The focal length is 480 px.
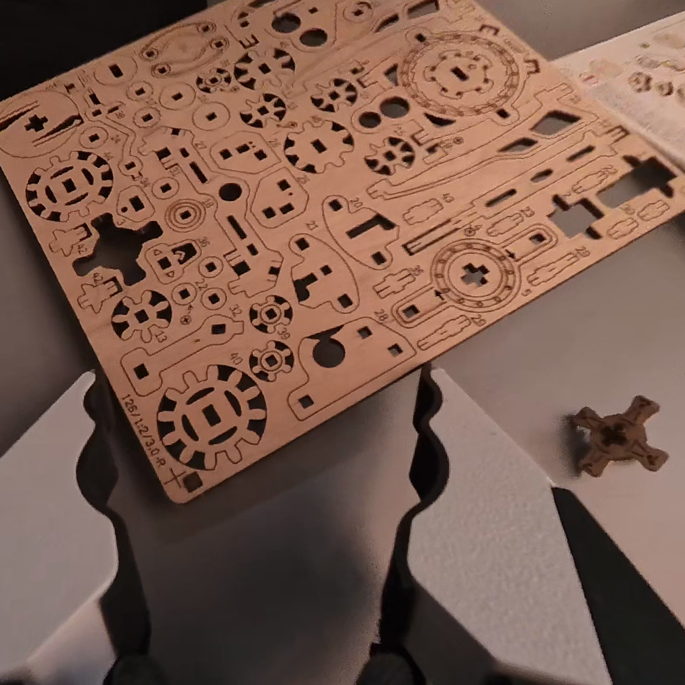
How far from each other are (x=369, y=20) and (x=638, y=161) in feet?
0.360

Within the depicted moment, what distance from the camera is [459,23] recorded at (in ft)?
0.686

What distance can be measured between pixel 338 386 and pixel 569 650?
0.089m

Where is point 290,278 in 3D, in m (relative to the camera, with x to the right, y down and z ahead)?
(-0.018, -0.018, 0.156)

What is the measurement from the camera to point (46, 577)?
0.061 meters

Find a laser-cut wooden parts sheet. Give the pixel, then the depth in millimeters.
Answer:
[317, 201], 169 millimeters

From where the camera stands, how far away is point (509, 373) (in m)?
0.187

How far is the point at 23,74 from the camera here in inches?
6.90

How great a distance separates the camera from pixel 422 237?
16.7 centimetres

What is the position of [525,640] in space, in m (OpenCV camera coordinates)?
(0.023, 0.039, 0.063)

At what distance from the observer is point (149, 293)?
0.487 feet

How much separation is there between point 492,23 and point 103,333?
0.598ft

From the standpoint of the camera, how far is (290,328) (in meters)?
0.149

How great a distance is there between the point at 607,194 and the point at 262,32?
157 millimetres

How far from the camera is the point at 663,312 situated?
220 millimetres
